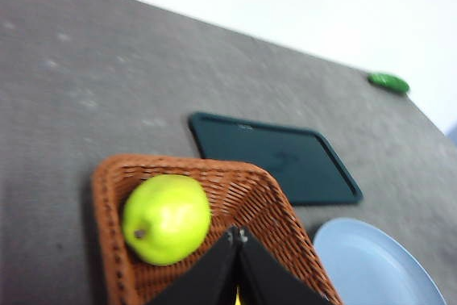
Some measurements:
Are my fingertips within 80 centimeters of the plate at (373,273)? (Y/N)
Y
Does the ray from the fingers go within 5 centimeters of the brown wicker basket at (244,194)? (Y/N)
N
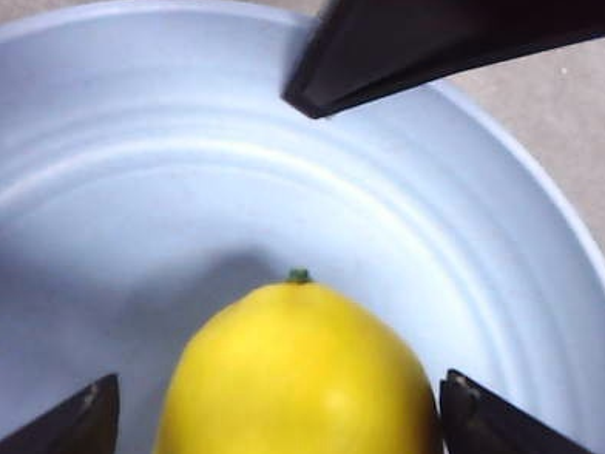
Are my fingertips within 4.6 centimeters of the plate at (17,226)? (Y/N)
N
